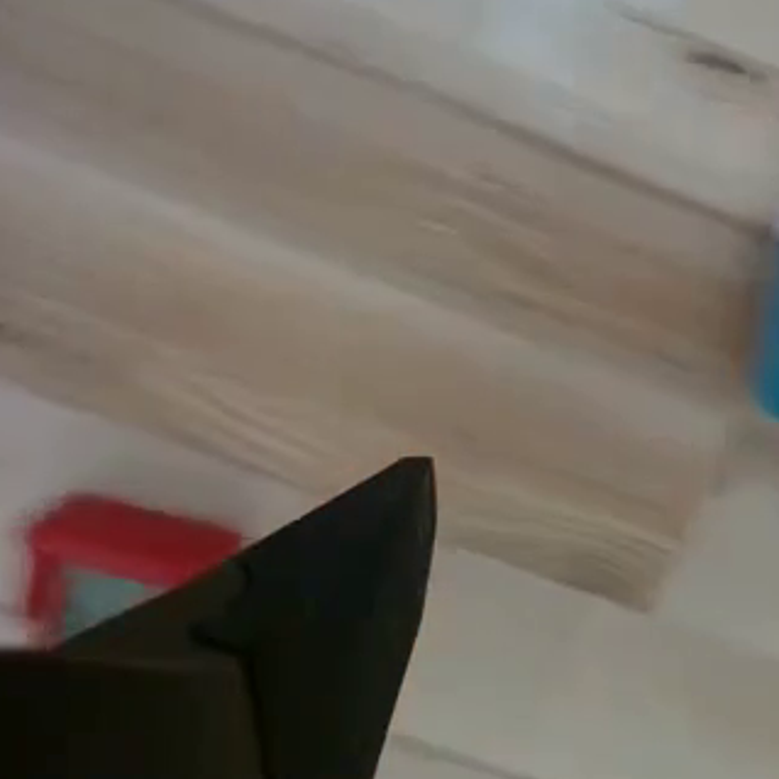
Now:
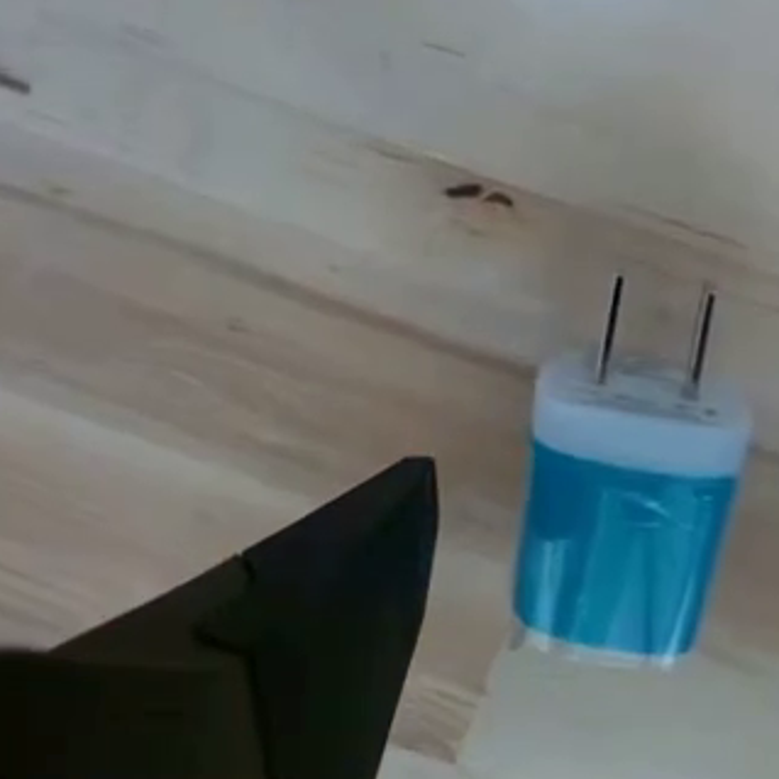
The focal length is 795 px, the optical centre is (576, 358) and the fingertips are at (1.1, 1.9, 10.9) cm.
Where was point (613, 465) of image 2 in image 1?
out of view
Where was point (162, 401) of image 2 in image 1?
[413, 249]
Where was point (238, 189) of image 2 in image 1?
[508, 49]
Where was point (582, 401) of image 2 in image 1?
out of view
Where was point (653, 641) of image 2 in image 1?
out of view
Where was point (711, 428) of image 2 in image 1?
out of view
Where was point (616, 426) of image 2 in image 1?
out of view
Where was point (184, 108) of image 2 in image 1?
out of view
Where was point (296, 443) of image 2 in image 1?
[539, 293]
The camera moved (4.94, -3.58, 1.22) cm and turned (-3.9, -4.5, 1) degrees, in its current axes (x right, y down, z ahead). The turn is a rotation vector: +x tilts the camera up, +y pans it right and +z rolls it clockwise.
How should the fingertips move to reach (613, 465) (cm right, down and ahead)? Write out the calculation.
Match in image 1: out of view, so can't triangulate
Estimated depth ≈ 10.1 cm
Right of the camera = (x - centre x) * depth / focal length = (613 - 576) * 10.1 / 795 = 0.5 cm
Down from the camera = (y - centre y) * depth / focal length = (465 - 358) * 10.1 / 795 = 1.4 cm
Offset = (right, down, depth) - fingertips = (0.5, 1.4, 10.1) - (1.1, 1.9, 10.9) = (-0.6, -0.5, -0.8) cm
Between the fingers? yes
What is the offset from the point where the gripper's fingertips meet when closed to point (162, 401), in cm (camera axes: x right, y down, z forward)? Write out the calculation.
Match in image 1: (413, 249)
Lens distortion: small
With the camera's turn undone = (413, 249) rotated by (3.9, 4.5, -1) degrees = (473, 197)
Disparity in x = 473 - 162 = 311 px
Pixels from centre = 473 - 576 = -103 px
Depth = (focal length * move right - pixels from centre * move ahead) / disparity = (795 * 4.94 - (-103) * 1.22) / 311 = (3927.3 - (-125.66)) / 311 = 4052.96 / 311 = 13.0 cm
Right of the camera = (x - centre x) * depth / focal length = (162 - 576) * 13.0 / 795 = -6.8 cm
Down from the camera = (y - centre y) * depth / focal length = (401 - 358) * 13.0 / 795 = 0.7 cm
Offset = (right, down, depth) - fingertips = (-6.8, 0.7, 13.0) - (1.1, 1.9, 10.9) = (-7.9, -1.2, 2.1) cm
Between the fingers? no
